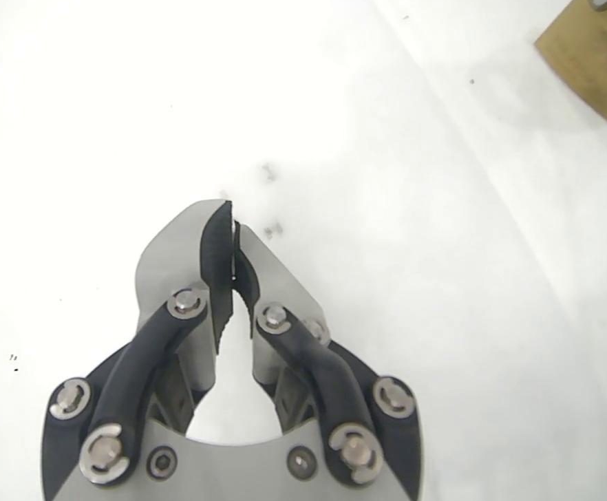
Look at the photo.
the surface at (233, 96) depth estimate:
0.16 m
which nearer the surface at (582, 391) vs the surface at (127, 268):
the surface at (582, 391)
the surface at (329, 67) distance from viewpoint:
0.15 m
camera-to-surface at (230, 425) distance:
0.16 m
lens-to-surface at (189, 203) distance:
0.16 m
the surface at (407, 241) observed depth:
0.15 m
